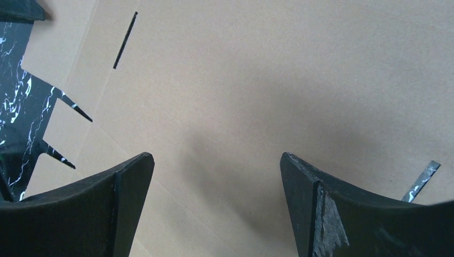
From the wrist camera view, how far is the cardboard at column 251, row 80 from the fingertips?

About 62 millimetres.

